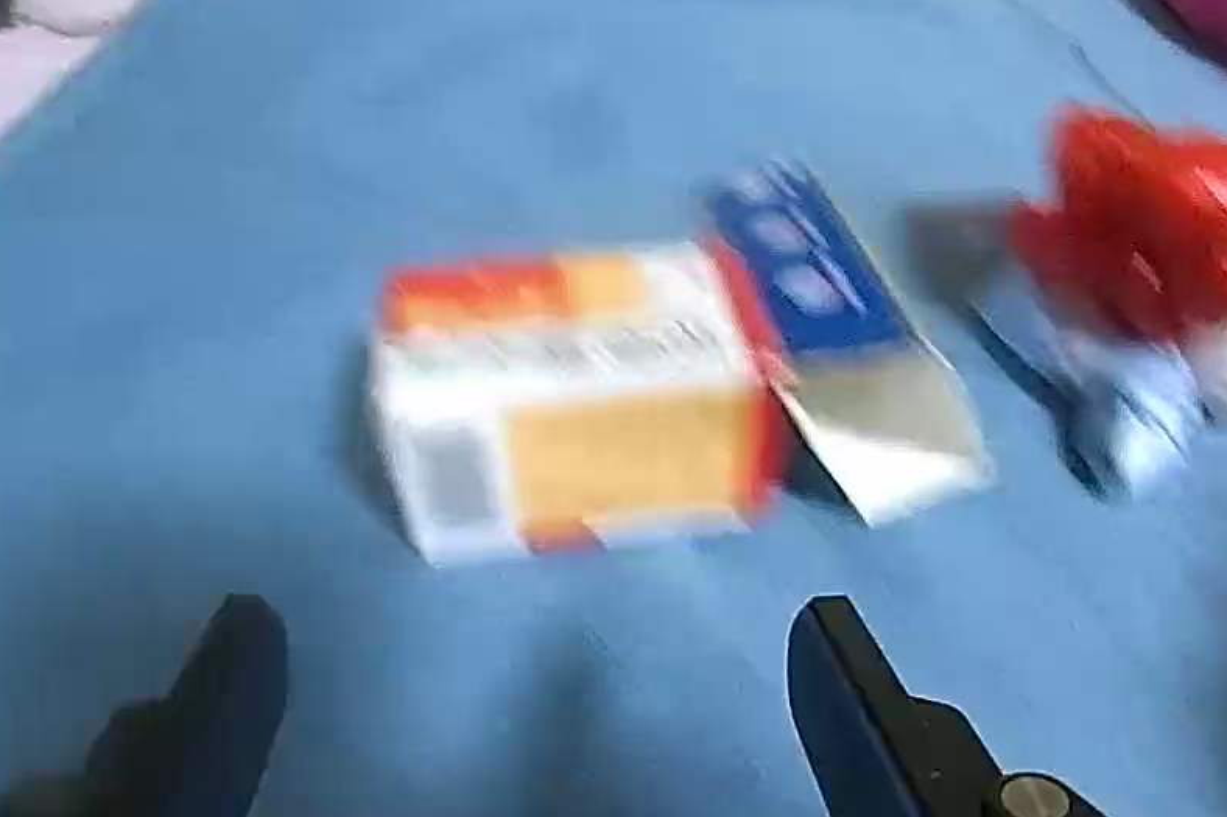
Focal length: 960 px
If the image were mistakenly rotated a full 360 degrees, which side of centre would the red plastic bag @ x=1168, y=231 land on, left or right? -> right
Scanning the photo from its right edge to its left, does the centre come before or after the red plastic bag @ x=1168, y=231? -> after
